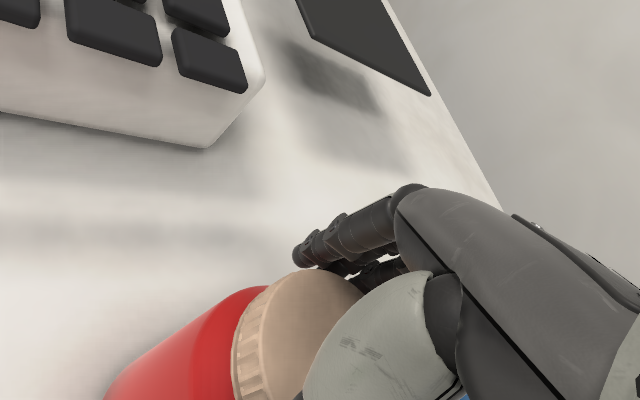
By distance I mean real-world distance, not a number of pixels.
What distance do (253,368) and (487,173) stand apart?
3.342 ft

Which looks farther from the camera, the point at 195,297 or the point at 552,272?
the point at 195,297

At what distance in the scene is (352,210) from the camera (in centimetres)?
43.1

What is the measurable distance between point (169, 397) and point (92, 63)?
0.18 metres

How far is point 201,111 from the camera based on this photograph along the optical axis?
0.28 meters

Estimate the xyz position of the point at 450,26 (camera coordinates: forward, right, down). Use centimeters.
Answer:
(113.6, 35.7, -47.4)

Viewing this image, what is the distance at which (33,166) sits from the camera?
236mm

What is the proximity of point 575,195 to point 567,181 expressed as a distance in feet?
0.11

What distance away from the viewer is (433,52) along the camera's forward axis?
45.92 inches

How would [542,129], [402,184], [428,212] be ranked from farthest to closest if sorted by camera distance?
[542,129]
[402,184]
[428,212]

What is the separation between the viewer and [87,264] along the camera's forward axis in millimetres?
228

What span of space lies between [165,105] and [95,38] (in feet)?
0.30

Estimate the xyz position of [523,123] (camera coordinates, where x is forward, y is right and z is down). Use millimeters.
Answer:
(984, 482, -181)

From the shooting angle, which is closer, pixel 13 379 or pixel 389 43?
pixel 13 379

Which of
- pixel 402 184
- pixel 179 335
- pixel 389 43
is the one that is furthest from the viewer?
pixel 402 184

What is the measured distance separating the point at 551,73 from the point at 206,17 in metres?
0.94

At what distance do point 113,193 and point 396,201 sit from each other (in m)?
0.21

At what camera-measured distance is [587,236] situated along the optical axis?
0.88 meters

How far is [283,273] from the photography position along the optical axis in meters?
0.32

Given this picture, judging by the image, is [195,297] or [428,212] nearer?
[428,212]

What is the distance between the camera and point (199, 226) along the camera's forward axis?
0.956 feet

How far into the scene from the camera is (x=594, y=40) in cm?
89.5

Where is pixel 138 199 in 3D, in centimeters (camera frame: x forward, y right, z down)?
(27.0, -11.8, 0.0)
